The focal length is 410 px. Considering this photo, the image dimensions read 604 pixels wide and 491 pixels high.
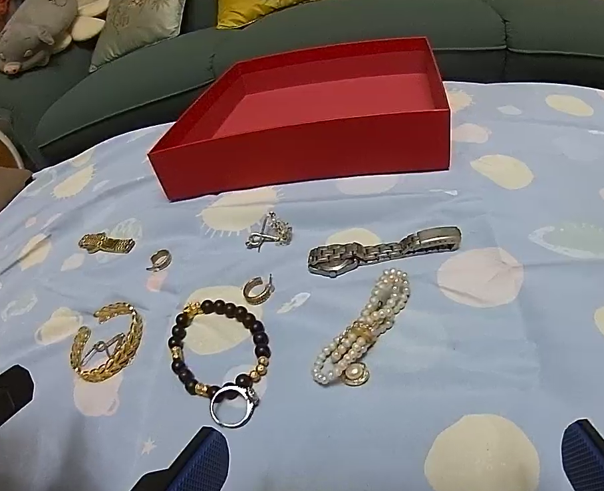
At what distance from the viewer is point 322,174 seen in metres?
0.307

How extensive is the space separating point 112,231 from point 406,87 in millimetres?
335

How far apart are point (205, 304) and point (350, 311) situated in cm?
8.6

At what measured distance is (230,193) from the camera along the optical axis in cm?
33.2

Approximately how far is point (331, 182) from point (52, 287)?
10.00 inches

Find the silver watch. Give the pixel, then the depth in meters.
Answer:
(382, 252), 0.234 meters

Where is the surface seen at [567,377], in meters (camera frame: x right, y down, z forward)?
(0.116, 0.057, 0.146)

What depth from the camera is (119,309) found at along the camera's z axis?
0.857ft

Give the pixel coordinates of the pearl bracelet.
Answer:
(362,334)

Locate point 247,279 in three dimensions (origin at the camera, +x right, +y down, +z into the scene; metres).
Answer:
(-0.034, 0.020, 0.248)

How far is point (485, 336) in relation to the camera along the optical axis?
0.175 meters

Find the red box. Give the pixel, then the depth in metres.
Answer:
[312,154], 0.296 metres

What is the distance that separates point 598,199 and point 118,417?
0.332 m

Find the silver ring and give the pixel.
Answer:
(233, 404)

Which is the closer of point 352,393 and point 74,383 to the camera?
point 352,393

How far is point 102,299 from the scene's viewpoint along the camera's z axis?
0.903ft

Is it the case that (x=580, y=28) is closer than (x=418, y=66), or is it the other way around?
(x=418, y=66)

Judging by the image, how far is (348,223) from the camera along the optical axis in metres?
0.262

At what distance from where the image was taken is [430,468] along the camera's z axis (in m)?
0.137

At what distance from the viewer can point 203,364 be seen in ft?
0.682

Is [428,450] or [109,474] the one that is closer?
[428,450]
